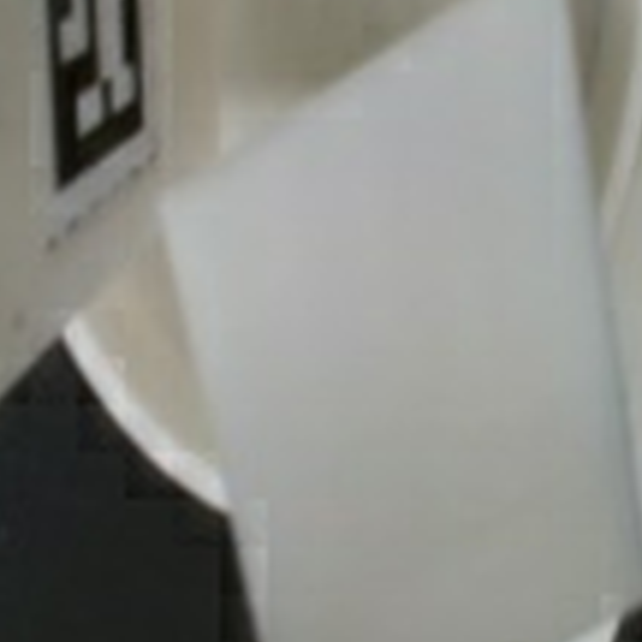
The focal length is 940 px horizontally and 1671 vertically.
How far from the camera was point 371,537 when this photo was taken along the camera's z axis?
3.29 inches

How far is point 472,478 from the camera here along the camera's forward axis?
82mm

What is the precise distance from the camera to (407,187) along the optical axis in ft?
0.26

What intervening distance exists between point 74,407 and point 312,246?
11.5 centimetres

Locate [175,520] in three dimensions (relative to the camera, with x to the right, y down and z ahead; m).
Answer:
(-0.029, 0.022, 0.188)

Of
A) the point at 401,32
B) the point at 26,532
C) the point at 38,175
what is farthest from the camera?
the point at 26,532

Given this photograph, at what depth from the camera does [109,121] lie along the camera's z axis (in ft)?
0.37

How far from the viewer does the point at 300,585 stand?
84mm

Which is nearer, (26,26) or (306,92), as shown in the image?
(26,26)

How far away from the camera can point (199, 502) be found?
0.613 feet

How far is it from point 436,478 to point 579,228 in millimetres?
17

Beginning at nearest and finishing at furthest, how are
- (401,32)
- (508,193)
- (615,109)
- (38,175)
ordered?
(508,193), (38,175), (615,109), (401,32)

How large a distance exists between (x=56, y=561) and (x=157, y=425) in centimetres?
5.1

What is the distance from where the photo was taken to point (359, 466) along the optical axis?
0.271 ft

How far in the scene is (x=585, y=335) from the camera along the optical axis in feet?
0.26

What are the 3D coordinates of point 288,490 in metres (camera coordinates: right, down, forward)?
(-0.003, 0.008, 0.083)

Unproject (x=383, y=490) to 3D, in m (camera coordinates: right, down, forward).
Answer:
(0.006, 0.008, 0.083)

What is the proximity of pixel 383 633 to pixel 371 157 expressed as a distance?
0.97 inches

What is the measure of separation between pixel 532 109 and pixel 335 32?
91 mm

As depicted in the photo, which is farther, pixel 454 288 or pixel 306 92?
pixel 306 92

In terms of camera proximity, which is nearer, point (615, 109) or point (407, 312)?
point (407, 312)

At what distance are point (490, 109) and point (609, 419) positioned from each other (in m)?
0.02

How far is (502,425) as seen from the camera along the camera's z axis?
0.08 metres
